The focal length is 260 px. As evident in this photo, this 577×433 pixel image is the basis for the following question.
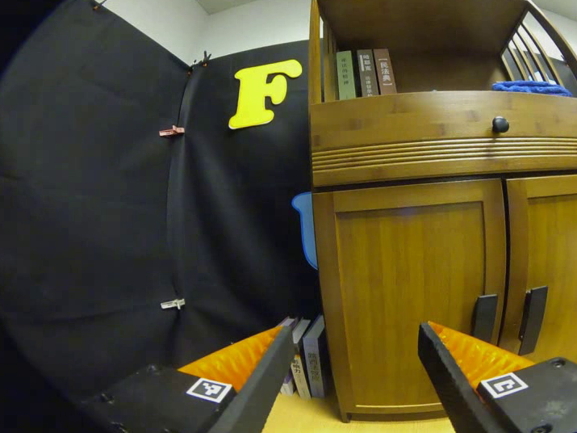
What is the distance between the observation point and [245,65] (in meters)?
0.90

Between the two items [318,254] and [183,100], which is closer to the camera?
[318,254]

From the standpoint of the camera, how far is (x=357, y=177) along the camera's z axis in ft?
1.09

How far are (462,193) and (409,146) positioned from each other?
10.3 cm

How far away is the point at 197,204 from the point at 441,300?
83.5cm

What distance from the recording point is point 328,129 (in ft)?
1.16

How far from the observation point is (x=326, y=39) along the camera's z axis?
1.544 feet

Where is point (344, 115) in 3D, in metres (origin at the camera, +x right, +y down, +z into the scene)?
(0.076, -0.169, 0.345)

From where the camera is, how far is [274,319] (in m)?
0.84

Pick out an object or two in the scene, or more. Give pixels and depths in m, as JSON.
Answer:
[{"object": "shoe cabinet", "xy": [458, 153], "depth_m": 0.275}, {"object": "blue cloth", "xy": [531, 87], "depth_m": 0.259}]

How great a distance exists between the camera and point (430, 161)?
29.1 centimetres

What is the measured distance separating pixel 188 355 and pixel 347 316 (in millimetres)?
847

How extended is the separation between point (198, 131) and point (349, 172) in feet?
2.61

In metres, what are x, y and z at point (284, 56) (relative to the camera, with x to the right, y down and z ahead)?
(-0.059, -0.726, 0.864)

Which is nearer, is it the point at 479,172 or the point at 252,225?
the point at 479,172

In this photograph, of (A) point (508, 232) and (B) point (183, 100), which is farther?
(B) point (183, 100)

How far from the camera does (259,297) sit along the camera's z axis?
2.788ft

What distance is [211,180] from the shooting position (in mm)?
891
